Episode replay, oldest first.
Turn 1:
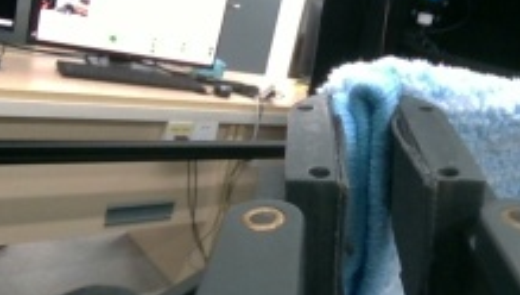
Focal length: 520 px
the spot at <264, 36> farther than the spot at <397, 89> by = 188.6 inches
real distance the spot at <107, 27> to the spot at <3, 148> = 31.1 inches
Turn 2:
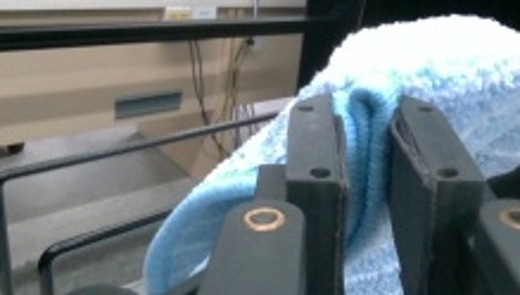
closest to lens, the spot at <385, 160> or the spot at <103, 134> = the spot at <385, 160>
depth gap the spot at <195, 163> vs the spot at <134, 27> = 33.2 inches
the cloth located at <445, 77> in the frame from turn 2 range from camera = 4.6 inches
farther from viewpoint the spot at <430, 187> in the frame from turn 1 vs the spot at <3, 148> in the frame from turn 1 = the spot at <3, 148> in the frame from turn 1
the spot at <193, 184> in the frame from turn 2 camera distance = 74.8 inches
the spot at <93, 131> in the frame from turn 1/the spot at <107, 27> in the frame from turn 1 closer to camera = the spot at <93, 131> in the frame from turn 1
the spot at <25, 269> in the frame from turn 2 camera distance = 56.4 inches
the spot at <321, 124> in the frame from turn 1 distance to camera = 3.8 inches
